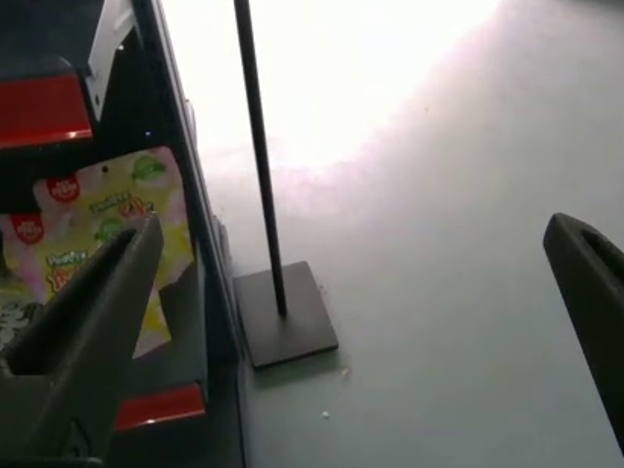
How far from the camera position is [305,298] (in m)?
1.310

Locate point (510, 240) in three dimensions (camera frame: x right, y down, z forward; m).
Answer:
(0.635, 0.023, 1.597)

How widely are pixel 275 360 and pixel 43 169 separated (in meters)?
0.697

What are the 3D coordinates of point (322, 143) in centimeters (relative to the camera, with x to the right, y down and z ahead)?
(3.8, -33.2, 185.9)

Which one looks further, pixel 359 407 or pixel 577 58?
pixel 577 58

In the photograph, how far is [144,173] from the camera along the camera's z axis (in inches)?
25.12

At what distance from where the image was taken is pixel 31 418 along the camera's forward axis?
0.068m

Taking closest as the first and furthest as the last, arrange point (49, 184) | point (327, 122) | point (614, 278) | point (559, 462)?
point (614, 278) → point (49, 184) → point (559, 462) → point (327, 122)

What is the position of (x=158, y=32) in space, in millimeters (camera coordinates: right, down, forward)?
(-181, -237, 594)

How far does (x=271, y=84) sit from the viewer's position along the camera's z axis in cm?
208.4

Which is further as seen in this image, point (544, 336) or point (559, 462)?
point (544, 336)

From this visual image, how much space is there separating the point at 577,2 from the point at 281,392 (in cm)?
260.9

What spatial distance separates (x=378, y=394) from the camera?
124.2cm

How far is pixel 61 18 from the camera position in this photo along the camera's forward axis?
38.2 centimetres

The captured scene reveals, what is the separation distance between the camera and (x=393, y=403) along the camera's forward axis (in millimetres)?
1225

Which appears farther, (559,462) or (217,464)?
(559,462)

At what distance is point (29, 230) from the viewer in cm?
56.4

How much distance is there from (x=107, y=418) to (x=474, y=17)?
279.2 cm

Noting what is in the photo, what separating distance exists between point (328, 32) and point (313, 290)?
152.5 centimetres

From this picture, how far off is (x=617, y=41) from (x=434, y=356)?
1997mm

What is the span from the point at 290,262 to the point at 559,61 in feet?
5.451

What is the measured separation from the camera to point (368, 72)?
216.2 cm

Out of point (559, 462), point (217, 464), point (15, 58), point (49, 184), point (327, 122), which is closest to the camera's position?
point (15, 58)
